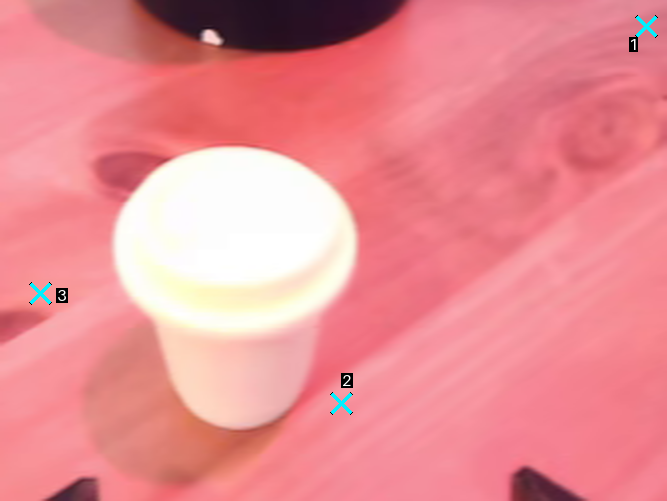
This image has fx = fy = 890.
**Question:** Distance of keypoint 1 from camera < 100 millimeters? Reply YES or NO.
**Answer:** NO

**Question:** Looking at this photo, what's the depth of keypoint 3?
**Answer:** 174 millimeters

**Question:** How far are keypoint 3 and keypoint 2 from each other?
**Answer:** 64 millimeters

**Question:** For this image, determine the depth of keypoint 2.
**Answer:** 162 millimeters

